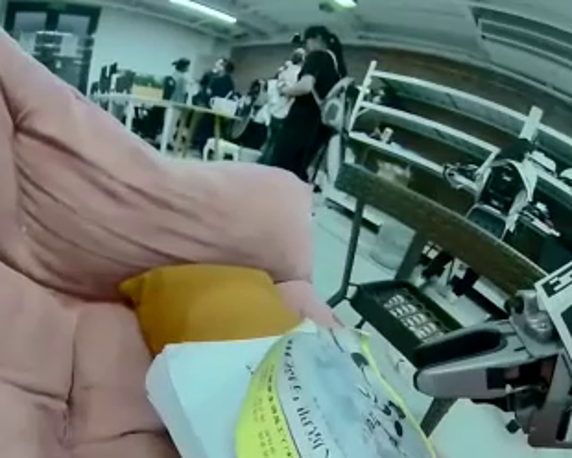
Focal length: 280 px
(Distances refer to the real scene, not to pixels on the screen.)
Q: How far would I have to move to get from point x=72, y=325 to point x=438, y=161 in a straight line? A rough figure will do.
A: 3.9 metres
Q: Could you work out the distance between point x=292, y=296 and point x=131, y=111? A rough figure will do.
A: 3.6 metres
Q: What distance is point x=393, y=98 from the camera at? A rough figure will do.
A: 3.6 metres
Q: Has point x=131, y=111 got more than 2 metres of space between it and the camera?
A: Yes
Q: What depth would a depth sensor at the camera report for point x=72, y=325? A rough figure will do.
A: 0.2 metres
